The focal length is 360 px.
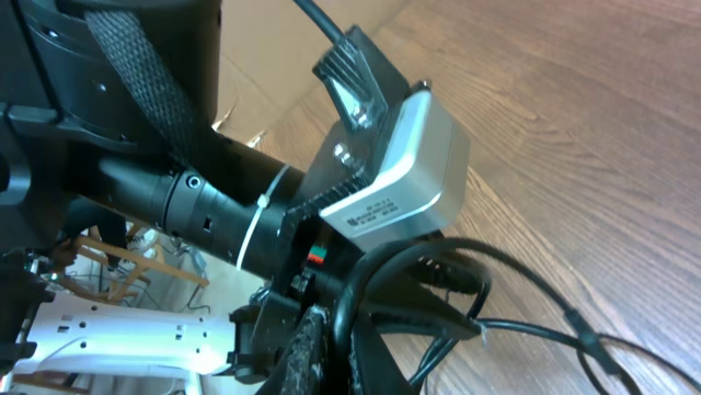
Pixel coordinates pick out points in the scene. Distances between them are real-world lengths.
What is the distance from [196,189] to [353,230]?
0.078 metres

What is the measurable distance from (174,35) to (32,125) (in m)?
0.072

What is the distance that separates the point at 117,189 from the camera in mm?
160

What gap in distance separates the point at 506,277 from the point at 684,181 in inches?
8.72

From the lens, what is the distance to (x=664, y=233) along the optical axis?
0.389 m

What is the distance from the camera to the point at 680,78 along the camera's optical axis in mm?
449

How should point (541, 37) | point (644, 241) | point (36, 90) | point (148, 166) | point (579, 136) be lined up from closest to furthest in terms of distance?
point (36, 90), point (148, 166), point (644, 241), point (579, 136), point (541, 37)

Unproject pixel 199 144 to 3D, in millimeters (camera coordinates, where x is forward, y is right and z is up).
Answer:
(134, -56, 19)

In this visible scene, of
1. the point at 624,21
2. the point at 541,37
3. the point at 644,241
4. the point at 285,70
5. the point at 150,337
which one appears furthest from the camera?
the point at 285,70

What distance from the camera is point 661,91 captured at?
1.491ft

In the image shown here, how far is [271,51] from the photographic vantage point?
80.1 centimetres

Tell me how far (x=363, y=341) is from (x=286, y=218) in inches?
3.17

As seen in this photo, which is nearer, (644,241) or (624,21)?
(644,241)

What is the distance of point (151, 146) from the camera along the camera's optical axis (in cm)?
13.4

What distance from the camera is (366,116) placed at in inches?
4.72

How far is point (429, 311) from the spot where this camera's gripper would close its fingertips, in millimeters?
75

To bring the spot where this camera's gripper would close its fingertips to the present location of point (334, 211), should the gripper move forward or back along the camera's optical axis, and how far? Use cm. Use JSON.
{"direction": "forward", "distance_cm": 2.5}

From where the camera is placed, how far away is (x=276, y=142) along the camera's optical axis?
2.884 feet

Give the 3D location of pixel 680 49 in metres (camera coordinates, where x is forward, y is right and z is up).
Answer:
(0.465, 0.439, 0.191)

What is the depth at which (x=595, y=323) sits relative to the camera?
387 mm

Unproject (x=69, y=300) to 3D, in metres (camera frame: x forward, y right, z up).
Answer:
(0.344, -0.272, -0.102)

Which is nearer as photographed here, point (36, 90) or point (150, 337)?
point (36, 90)

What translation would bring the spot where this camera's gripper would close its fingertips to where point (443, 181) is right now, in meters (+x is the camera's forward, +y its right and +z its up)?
(0.008, 0.028, 0.039)

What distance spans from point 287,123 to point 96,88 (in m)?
0.796

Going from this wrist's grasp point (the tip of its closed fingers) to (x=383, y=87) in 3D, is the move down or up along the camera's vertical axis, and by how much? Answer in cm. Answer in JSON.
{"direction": "up", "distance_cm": 7.1}

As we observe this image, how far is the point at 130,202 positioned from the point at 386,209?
0.122 meters
